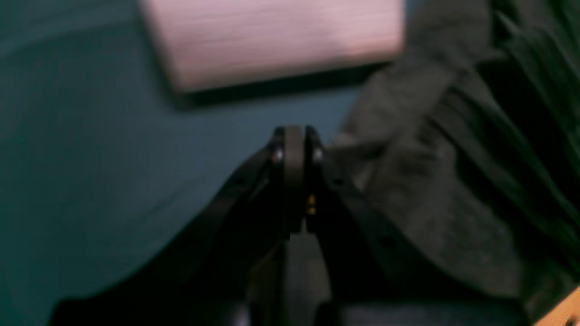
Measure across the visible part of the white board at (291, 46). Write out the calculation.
Real span ≈ 14.0 cm
Edge pixels: (156, 46), (403, 46)
Apparent span = 403 − 156 = 247 px
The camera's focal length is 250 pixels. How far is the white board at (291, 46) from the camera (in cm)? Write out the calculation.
Depth = focal length × real span / apparent span = 250 × 14.0 / 247 = 14.2 cm
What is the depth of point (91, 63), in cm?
13.9
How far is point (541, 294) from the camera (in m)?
0.146
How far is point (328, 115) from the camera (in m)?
0.145
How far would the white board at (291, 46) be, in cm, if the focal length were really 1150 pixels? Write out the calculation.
Depth = focal length × real span / apparent span = 1150 × 14.0 / 247 = 65.2 cm
